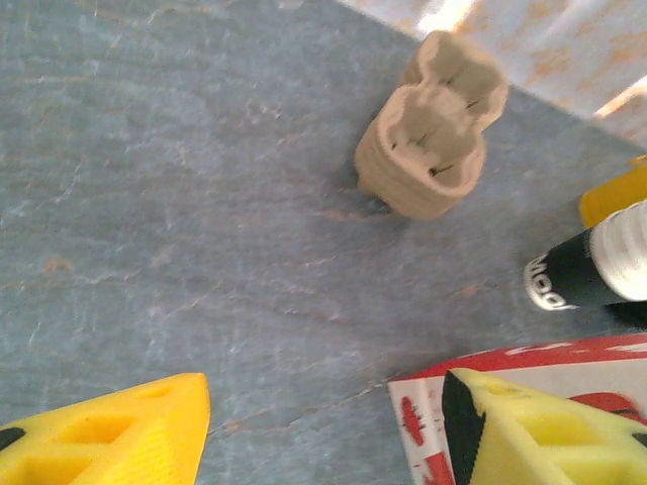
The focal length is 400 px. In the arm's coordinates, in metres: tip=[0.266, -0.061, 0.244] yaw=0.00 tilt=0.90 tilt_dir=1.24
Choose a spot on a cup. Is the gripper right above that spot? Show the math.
Cup: pixel (596, 268)
Spot straight below the gripper: (210, 401)
Gap right in the picture ≈ 0.327 m
Gap up in the picture ≈ 0.112 m
Picture right, in the arm's axes = (cos(yaw), sin(yaw)) = (cos(0.00), sin(0.00)) = (1.000, 0.000)
Picture up, in the arm's axes = (-sin(yaw), cos(yaw)) = (0.000, 1.000)
Move = gap right * picture right + gap up * picture up = 0.327 * (1.000, 0.000) + 0.112 * (0.000, 1.000) = (0.327, 0.112) m
Goal = tip + move = (0.266, -0.061) + (0.327, 0.112) = (0.593, 0.051) m
Length of the move = sqrt(0.327^2 + 0.112^2) = 0.346 m
Lined up (within 0.02 m)? 0.346 >= 0.02, so no
